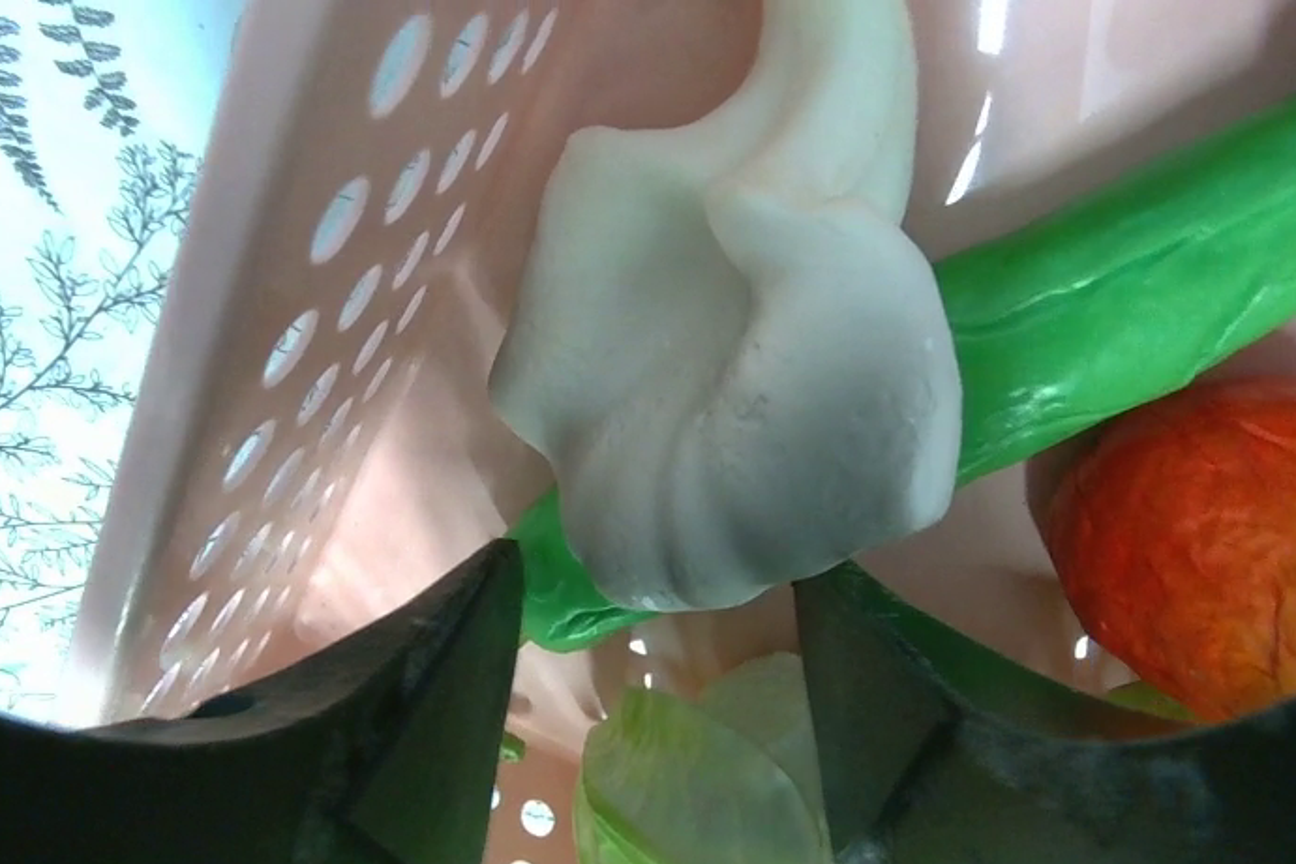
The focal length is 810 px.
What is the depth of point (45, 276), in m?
0.15
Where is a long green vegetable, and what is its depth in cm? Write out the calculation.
Pixel: (1293, 210)
Edge pixels: (1159, 162), (1246, 343)
Size in the image = √((1246 − 1159)² + (343 − 162)²) = 201 px
True size ≈ 3.0 cm
Depth = focal length × true size / size in the image = 810 × 3.0 / 201 = 12.1 cm
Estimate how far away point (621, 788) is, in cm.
16.0
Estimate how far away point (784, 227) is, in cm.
9.4
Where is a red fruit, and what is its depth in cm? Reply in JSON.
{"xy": [1248, 516], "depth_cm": 12.6}
